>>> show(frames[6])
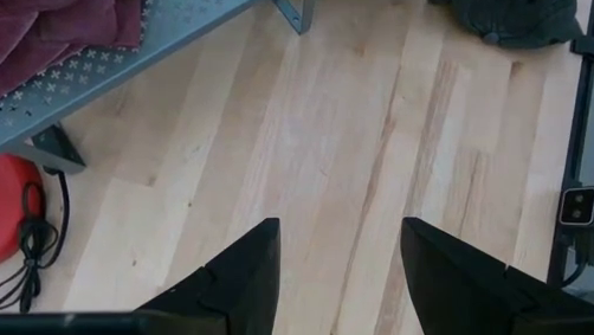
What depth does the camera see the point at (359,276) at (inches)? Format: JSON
{"answer_in": 17.1}
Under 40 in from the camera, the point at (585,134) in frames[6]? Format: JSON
{"answer": true}
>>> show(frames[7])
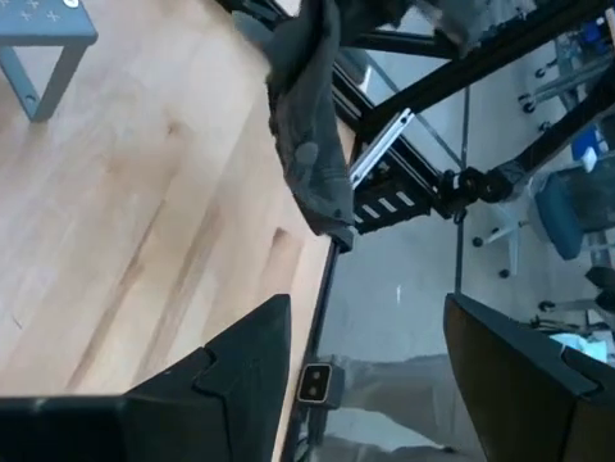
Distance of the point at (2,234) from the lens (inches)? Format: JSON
{"answer_in": 13.5}
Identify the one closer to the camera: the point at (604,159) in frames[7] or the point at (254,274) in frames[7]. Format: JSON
{"answer": "point at (254,274) in frames[7]"}
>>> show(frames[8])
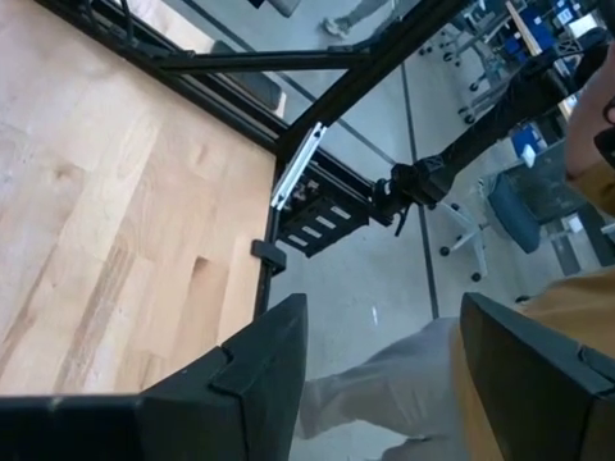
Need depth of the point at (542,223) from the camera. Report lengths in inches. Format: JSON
{"answer_in": 117.5}
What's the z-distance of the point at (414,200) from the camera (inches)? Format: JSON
{"answer_in": 32.4}
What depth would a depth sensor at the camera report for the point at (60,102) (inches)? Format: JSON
{"answer_in": 20.4}
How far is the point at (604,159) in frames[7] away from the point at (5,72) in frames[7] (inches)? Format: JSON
{"answer_in": 131.3}
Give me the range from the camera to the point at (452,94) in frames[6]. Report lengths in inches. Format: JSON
{"answer_in": 18.8}
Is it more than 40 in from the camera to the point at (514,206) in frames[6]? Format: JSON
{"answer": false}
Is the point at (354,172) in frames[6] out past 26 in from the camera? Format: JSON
{"answer": false}
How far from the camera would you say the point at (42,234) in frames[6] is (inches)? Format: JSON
{"answer_in": 16.0}
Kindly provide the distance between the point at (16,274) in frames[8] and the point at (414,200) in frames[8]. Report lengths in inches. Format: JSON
{"answer_in": 25.5}
